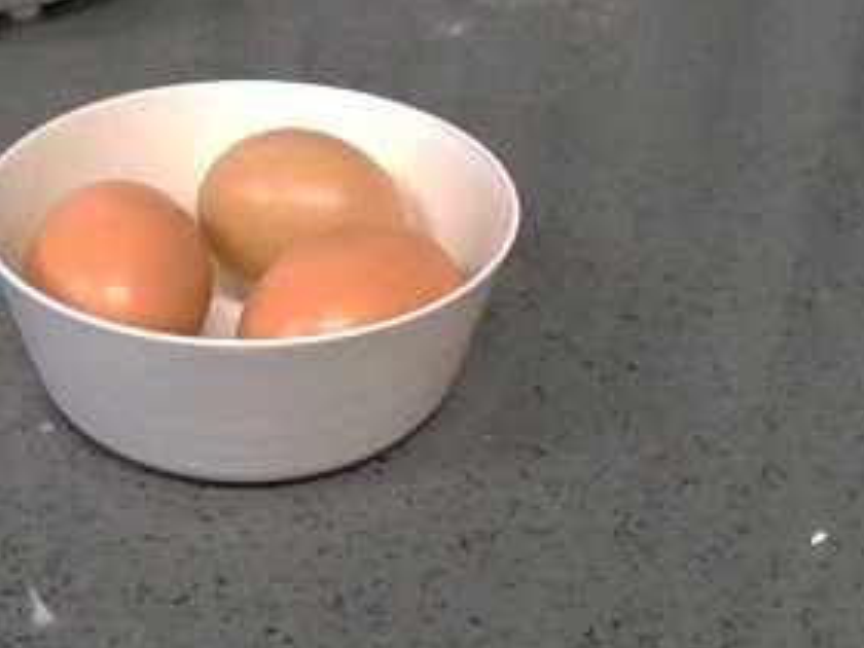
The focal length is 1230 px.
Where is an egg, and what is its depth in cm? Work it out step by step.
Pixel: (118, 251)
Edge pixels: (38, 228), (211, 275)
Apparent size = √((211 − 38)² + (275 − 228)²) = 179 px
Actual size ≈ 3.9 cm
Distance = focal length × actual size / apparent size = 1230 × 3.9 / 179 = 26.8 cm
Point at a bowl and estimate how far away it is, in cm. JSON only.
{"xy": [208, 405], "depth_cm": 23.6}
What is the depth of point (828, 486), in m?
0.263
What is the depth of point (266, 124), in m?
0.318
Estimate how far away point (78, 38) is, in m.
0.479
